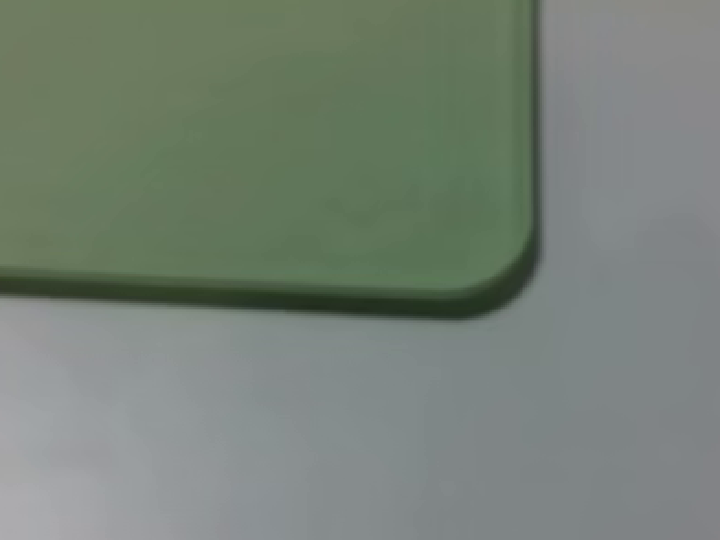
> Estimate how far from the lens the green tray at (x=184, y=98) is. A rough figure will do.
40 centimeters.
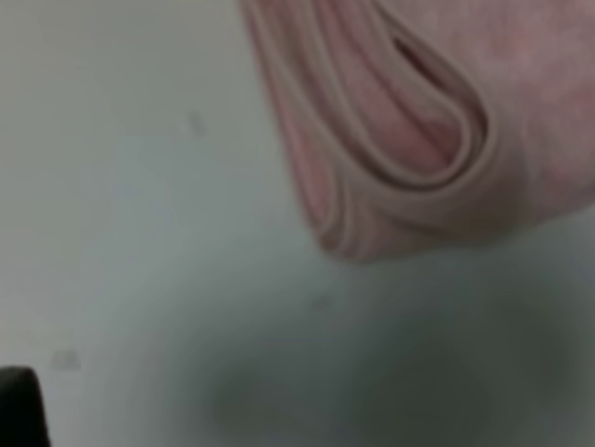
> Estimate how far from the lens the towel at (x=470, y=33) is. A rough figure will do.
32 centimeters.
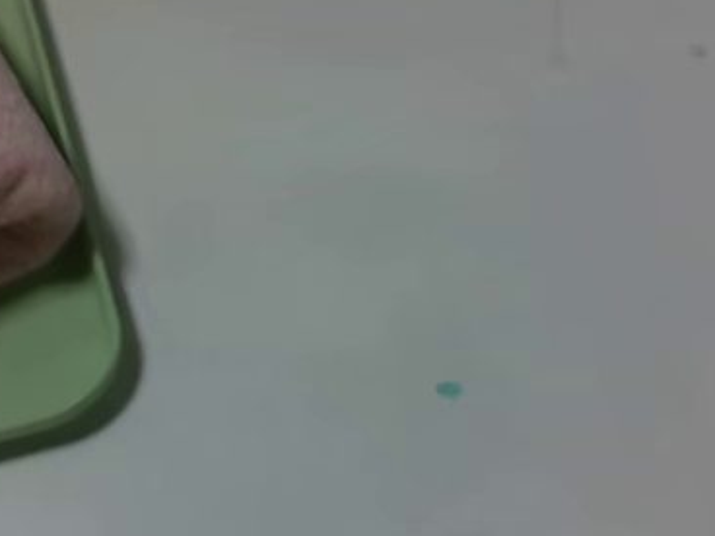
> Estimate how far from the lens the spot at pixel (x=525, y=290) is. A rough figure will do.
41 centimeters.
